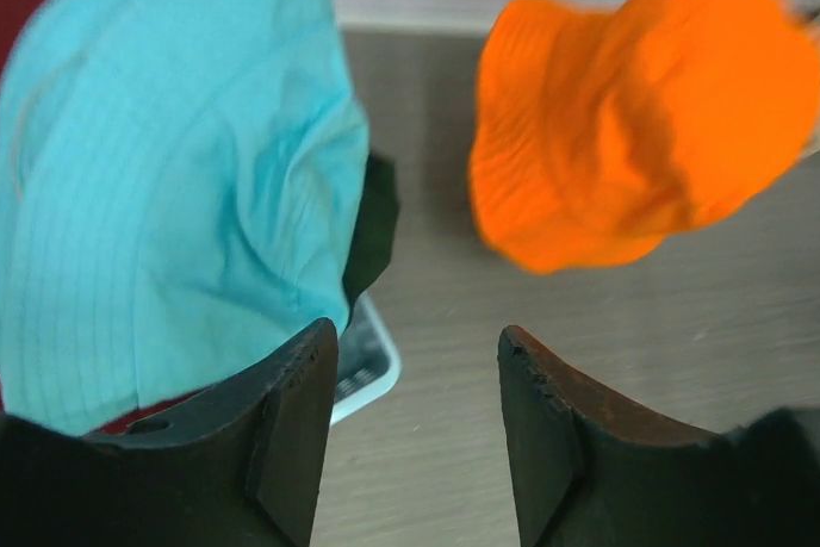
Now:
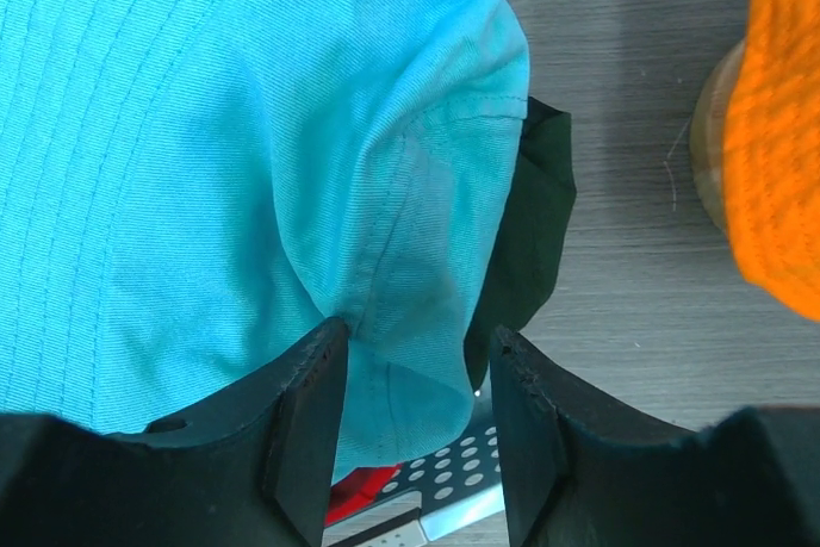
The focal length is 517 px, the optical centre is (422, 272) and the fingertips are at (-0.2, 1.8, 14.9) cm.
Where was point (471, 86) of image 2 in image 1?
[339, 139]
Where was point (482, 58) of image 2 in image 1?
[344, 125]
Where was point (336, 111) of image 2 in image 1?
[271, 151]
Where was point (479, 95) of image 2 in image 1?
[343, 144]
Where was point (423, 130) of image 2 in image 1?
[315, 163]
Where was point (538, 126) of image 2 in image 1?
[374, 170]
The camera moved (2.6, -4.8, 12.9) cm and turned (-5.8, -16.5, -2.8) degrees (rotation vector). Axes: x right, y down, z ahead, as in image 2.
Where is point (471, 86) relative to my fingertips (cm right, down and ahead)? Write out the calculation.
Same point in image 1: (339, 139)
Lens distortion: small
With the camera's turn undone = (339, 139) rotated by (5.8, 16.5, 2.8) degrees = (497, 81)
Shift in x = 497 - 471 = 26 px
Pixels from centre = 497 - 422 = 75 px
Depth = (focal length · move right - pixels from centre · move ahead) / shift = (517 · 2.6 - 75 · 12.9) / 26 = (1344.2 - 967.5) / 26 = 376.7 / 26 = 14.5 cm
Right of the camera = (x - centre x) · depth / focal length = (471 - 422) · 14.5 / 517 = 1.4 cm
Down from the camera = (y - centre y) · depth / focal length = (86 - 272) · 14.5 / 517 = -5.2 cm
From the fingertips = (right, down, depth) - fingertips = (1.4, -5.2, 14.5) - (-0.2, 1.8, 14.9) = (1.6, -7.0, -0.4) cm
Would closing now pinch that exact spot? no
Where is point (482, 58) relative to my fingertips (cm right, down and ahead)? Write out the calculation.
Same point in image 1: (344, 125)
Lens distortion: small, but there's too little parallax to triangulate reliably
Depth by eye ≈ 14.2 cm
Right of the camera = (x - centre x) · depth / focal length = (482 - 422) · 14.2 / 517 = 1.6 cm
Down from the camera = (y - centre y) · depth / focal length = (58 - 272) · 14.2 / 517 = -5.9 cm
From the fingertips = (right, down, depth) - fingertips = (1.6, -5.9, 14.2) - (-0.2, 1.8, 14.9) = (1.8, -7.7, -0.7) cm
Would closing now pinch that exact spot? no
